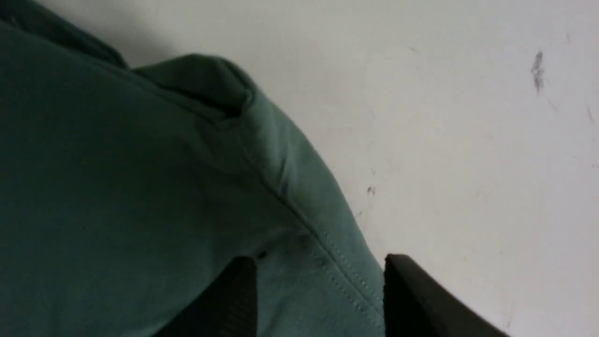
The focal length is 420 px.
Say the depth of point (541, 270).
~21.3 cm
What depth does the camera see point (24, 312) at?
~14.8 cm
Of point (493, 267) and point (198, 202), which one is farther from the camera?
point (493, 267)
From where this photo was taken, how far away is point (8, 254)?
~14.6 cm
camera to point (109, 290) distance pls
~15.6 cm
What's the depth of point (160, 86) in this frame?
~16.2 cm
